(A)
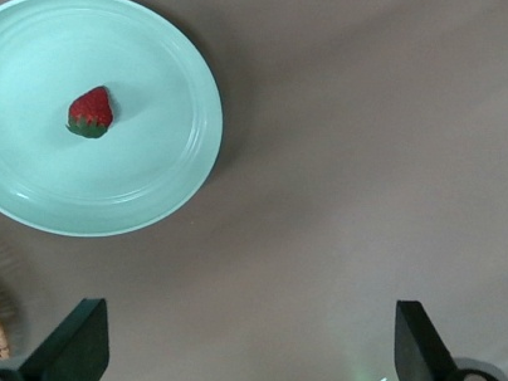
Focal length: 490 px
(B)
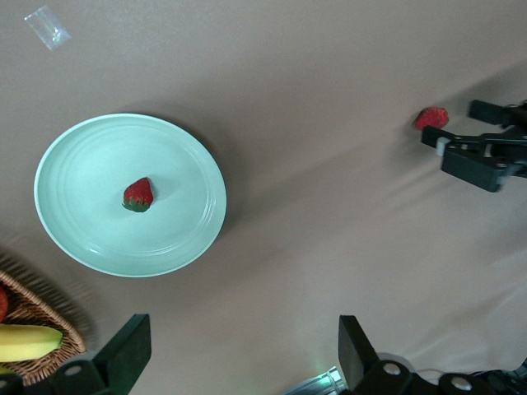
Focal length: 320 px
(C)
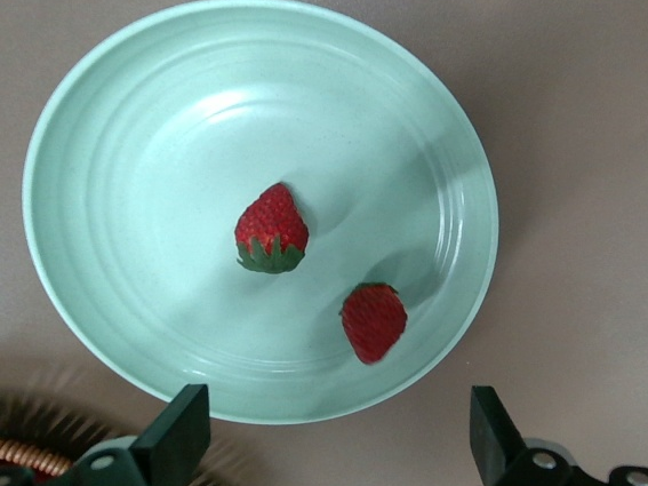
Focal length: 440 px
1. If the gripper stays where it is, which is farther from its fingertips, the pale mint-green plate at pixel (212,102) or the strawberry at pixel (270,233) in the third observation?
the pale mint-green plate
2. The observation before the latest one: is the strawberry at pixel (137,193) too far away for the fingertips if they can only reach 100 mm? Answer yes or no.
yes
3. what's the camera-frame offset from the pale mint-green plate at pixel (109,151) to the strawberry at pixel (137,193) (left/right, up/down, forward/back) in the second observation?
31 mm right, 46 mm down and 1 mm forward
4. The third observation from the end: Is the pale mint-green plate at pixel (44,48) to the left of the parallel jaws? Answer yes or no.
yes
